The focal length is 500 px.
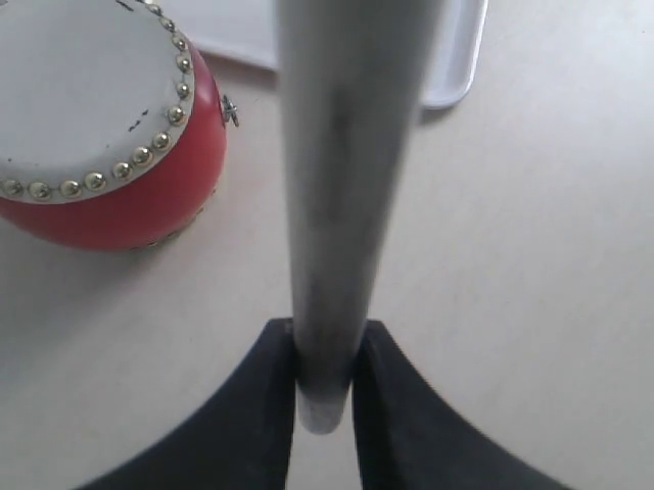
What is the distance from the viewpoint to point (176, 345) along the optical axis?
0.310 m

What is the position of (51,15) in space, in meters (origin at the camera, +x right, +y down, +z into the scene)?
(-0.136, -0.102, 0.252)

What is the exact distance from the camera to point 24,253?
322 millimetres

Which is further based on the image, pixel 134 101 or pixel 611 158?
pixel 611 158

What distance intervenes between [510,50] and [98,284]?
0.343m

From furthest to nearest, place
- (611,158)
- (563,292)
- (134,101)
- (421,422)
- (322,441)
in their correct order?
(611,158), (563,292), (322,441), (134,101), (421,422)

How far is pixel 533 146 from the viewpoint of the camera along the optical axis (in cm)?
36.8

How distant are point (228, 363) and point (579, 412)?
21.6cm

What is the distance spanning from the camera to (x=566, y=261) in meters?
0.340

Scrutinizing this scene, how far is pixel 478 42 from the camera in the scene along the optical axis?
14.91 inches

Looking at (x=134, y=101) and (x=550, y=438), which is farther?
(x=550, y=438)

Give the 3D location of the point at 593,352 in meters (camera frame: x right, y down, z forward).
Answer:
(0.169, 0.083, 0.321)

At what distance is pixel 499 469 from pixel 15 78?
263mm

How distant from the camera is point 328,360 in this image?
100 mm

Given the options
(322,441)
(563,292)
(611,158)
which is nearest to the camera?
(322,441)

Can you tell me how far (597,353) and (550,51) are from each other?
0.751 ft

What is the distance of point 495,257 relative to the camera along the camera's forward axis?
0.339 m

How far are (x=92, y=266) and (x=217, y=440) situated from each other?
0.286 metres

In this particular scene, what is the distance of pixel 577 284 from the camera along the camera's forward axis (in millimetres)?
335

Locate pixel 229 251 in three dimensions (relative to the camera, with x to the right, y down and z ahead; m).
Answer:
(-0.063, 0.020, 0.331)

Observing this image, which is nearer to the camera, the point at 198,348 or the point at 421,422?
the point at 421,422

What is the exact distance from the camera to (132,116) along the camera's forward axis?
0.237 m

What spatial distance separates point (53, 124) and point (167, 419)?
17.5cm
